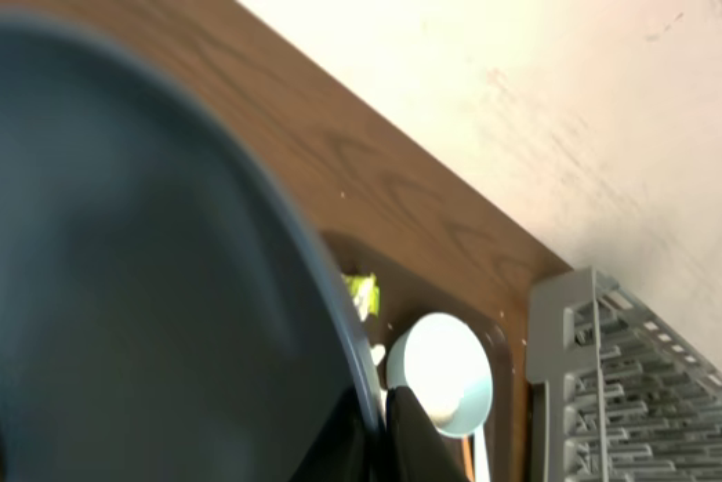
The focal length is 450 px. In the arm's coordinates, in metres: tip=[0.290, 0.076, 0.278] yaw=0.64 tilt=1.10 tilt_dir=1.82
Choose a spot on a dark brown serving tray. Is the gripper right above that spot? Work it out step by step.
Dark brown serving tray: at (413, 297)
Spot straight below the gripper: (117, 468)
Error right in the picture: about 0.258 m
Error up in the picture: about 0.189 m
Picture right, in the arm's axes = (cos(yaw), sin(yaw)) = (cos(0.64), sin(0.64)) = (0.802, 0.597)
Picture up, in the arm's axes = (-sin(yaw), cos(yaw)) = (-0.597, 0.802)
Move = error right * picture right + error up * picture up = 0.258 * (0.802, 0.597) + 0.189 * (-0.597, 0.802) = (0.094, 0.306) m
New position = tip + move = (0.290, 0.076) + (0.094, 0.306) = (0.384, 0.382) m
Length of the move = sqrt(0.094^2 + 0.306^2) = 0.320 m
Lined up (within 0.02 m)? 0.320 >= 0.02, so no
